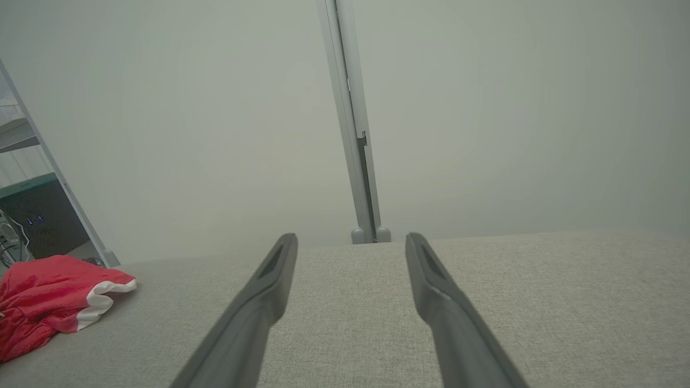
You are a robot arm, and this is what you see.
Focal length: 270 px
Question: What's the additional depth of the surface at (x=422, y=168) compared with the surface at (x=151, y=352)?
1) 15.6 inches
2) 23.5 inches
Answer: 1)

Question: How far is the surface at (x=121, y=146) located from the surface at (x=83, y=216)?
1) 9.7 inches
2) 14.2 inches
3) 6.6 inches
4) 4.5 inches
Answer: 2)

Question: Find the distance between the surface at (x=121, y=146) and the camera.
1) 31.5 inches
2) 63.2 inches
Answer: 1)

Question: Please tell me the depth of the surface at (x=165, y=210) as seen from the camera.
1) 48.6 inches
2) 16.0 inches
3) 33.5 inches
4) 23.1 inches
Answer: 3)

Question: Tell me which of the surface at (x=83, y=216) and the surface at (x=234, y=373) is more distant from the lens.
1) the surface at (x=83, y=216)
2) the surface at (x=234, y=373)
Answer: 1)

